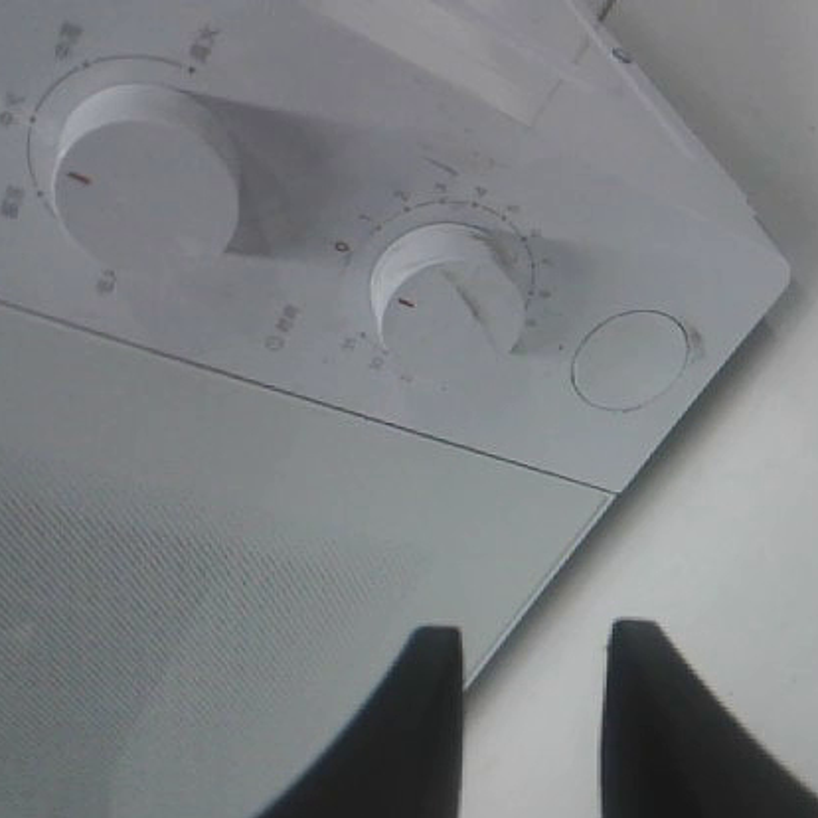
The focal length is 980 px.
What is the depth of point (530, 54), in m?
0.29
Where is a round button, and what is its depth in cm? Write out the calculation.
Position in the image: (631, 360)
Edges: (588, 402), (672, 318)
Size in the image = sqrt((672 - 588)^2 + (402 - 318)^2) = 119 px
Actual size: about 3.4 cm
Distance from the camera = focal length * actual size / size in the image = 980 * 3.4 / 119 = 28.0 cm
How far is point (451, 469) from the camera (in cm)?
29.2
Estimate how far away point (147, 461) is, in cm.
26.7
